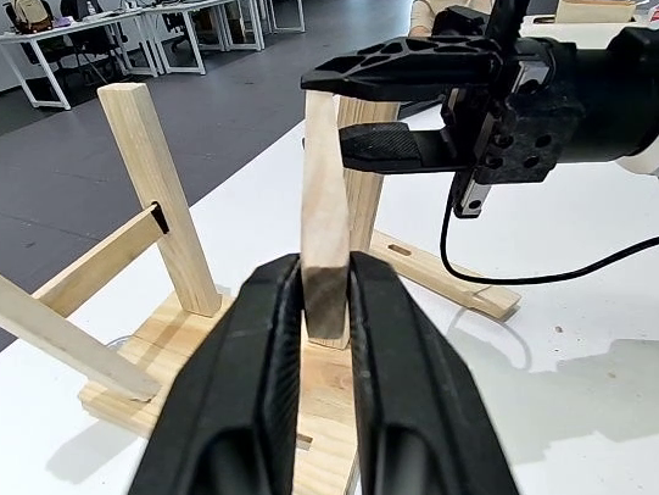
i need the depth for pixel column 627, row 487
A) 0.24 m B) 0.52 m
A) 0.24 m
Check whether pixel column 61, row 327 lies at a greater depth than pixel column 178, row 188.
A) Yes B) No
B) No
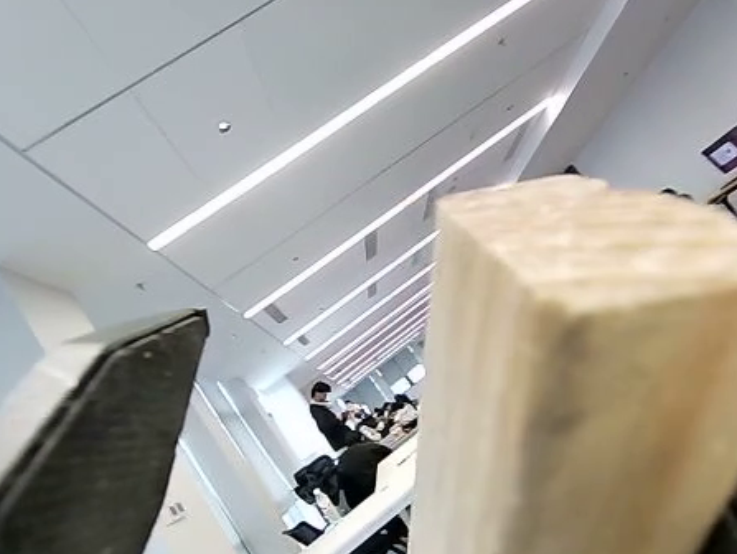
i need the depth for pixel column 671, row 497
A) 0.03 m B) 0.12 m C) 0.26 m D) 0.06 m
D) 0.06 m
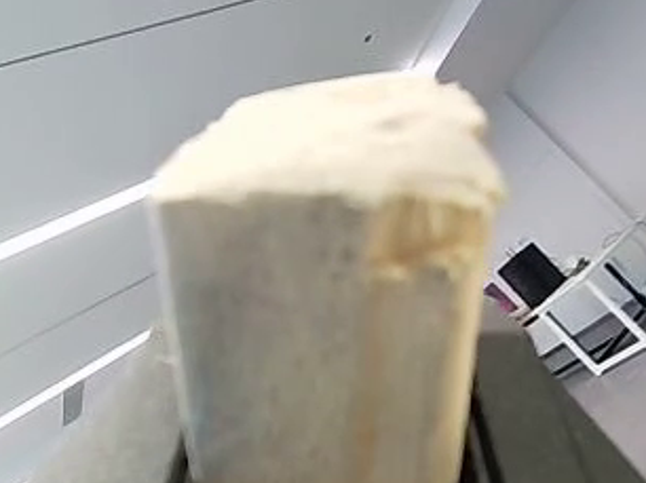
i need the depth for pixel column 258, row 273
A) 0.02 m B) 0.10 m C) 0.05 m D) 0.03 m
C) 0.05 m
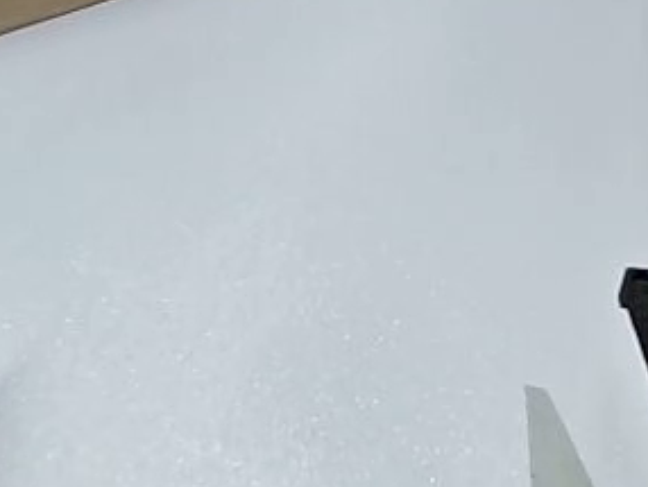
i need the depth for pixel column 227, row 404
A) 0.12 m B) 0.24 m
A) 0.12 m
